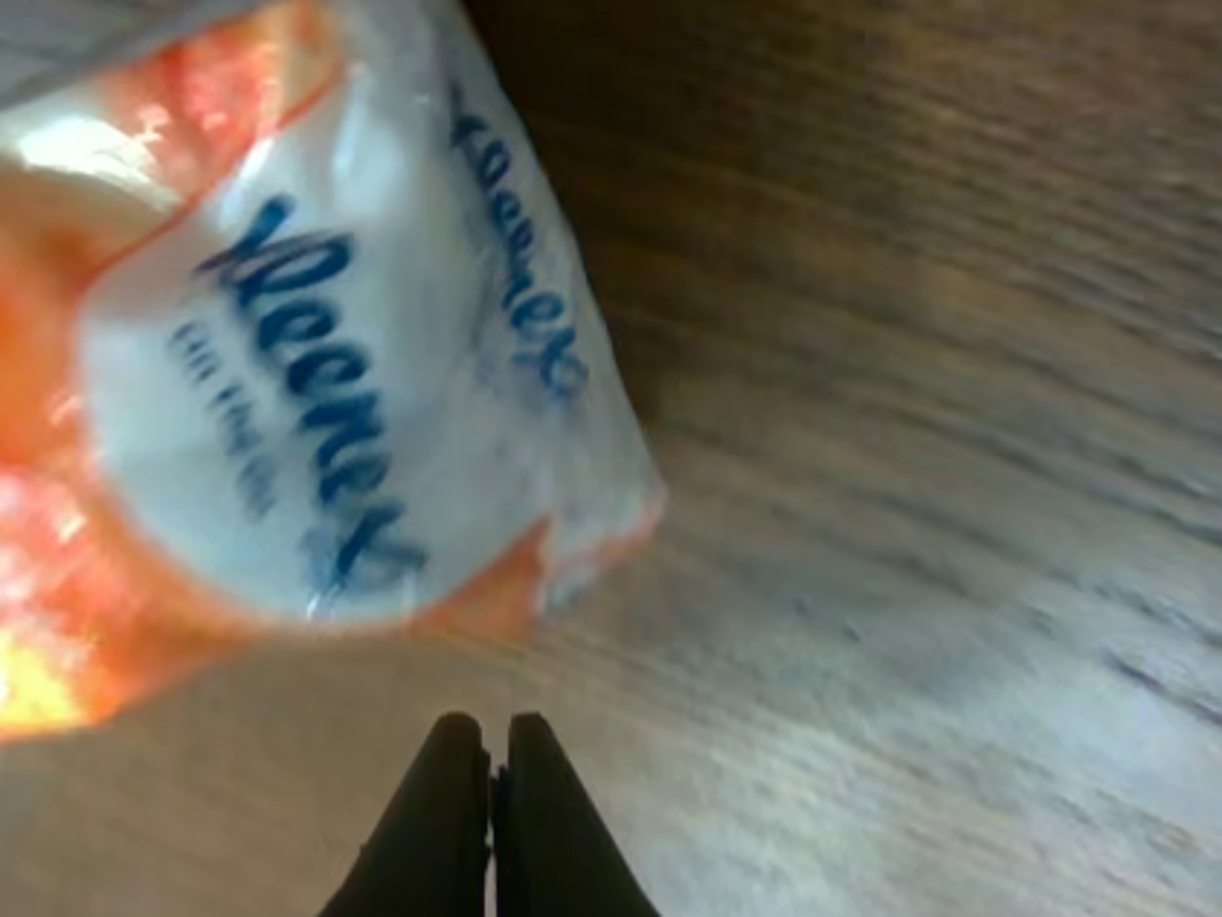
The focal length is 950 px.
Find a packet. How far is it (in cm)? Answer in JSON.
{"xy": [149, 378], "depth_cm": 6.1}
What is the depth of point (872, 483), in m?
0.089
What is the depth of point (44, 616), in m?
0.071
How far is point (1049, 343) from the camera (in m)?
0.080
